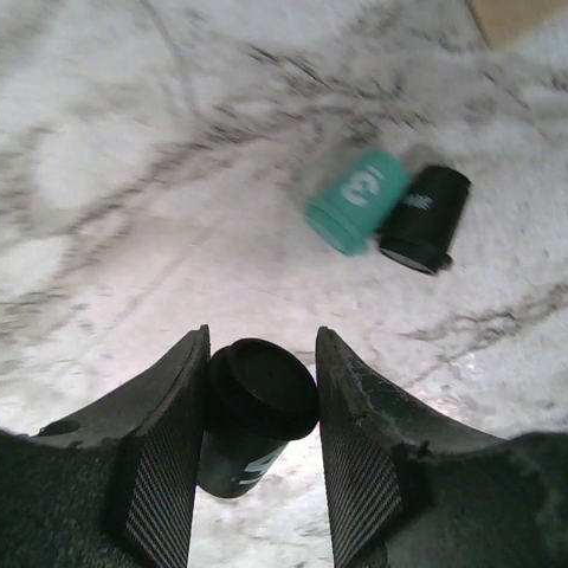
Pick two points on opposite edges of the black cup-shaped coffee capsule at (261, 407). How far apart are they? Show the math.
True size ≈ 4.3 cm
Edge pixels: (254, 484), (268, 342)
Size in pixels = √((268 − 254)² + (484 − 342)²) = 143 px
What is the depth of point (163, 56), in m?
0.22
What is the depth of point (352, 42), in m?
0.22
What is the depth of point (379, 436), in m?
0.07
